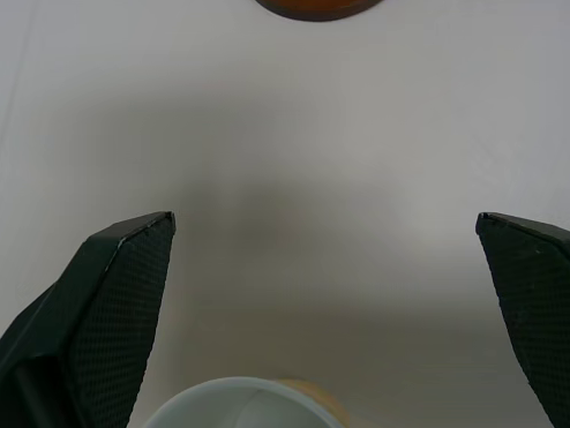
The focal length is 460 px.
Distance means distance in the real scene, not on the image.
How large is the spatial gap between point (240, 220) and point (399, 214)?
74mm

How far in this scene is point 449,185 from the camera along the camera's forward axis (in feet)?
0.68

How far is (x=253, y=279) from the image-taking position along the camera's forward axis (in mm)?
213

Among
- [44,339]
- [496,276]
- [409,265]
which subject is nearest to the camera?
[44,339]

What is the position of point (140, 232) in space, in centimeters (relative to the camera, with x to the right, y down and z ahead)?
(-2.7, 0.3, 8.3)

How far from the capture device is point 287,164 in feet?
0.72

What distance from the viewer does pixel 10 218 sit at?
245 millimetres

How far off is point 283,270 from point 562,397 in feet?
0.48

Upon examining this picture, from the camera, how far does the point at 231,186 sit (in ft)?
0.73

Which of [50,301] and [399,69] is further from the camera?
[399,69]

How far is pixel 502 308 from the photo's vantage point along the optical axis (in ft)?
0.31

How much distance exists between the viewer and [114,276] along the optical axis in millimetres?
70

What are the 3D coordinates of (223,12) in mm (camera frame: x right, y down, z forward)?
(-34, -110, 242)

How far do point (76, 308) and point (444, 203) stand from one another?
0.17m

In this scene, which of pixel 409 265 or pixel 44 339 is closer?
pixel 44 339

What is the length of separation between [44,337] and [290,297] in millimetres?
156

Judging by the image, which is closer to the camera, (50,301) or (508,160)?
(50,301)

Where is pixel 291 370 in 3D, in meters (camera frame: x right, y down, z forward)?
(0.003, 0.069, 0.204)

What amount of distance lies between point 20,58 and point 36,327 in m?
0.26

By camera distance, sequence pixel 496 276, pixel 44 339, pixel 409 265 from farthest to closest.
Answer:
pixel 409 265 → pixel 496 276 → pixel 44 339

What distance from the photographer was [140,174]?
0.23 metres

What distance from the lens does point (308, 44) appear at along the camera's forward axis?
0.23 m
